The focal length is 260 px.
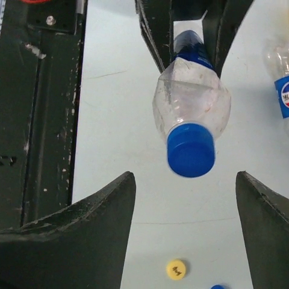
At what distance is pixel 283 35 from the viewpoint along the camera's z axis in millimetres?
520

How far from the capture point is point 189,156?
0.151 m

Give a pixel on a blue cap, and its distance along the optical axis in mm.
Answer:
(190, 149), 150 mm

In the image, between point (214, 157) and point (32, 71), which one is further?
point (32, 71)

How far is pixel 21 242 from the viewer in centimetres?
5.4

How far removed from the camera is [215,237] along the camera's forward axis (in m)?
0.434

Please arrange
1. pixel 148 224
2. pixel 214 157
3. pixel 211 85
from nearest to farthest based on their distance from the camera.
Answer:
1. pixel 214 157
2. pixel 211 85
3. pixel 148 224

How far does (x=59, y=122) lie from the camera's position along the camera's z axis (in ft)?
1.422

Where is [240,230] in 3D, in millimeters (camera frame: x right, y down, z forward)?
(171, 154, 441)

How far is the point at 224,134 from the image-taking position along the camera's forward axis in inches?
18.37

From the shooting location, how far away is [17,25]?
1.466 feet

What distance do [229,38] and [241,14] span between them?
0.069 ft

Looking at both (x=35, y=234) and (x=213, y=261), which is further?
(x=213, y=261)

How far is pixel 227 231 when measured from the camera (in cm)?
43.8

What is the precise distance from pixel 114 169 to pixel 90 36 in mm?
233

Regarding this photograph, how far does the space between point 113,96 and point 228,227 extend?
0.991ft

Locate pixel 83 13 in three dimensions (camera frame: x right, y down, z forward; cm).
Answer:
(-10.3, -22.9, 47.3)

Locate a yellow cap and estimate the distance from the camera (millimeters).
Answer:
(175, 269), 412 millimeters

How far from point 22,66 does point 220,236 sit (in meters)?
0.427
